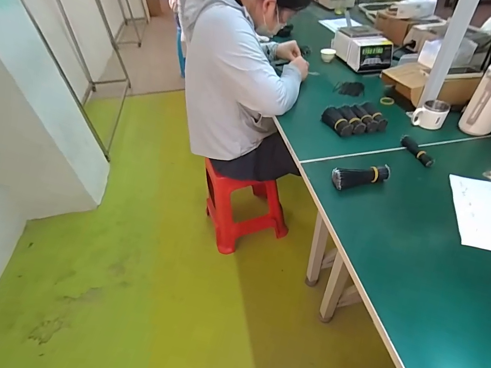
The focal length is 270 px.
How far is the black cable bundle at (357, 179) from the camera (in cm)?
60.3
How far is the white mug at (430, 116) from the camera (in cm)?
77.9
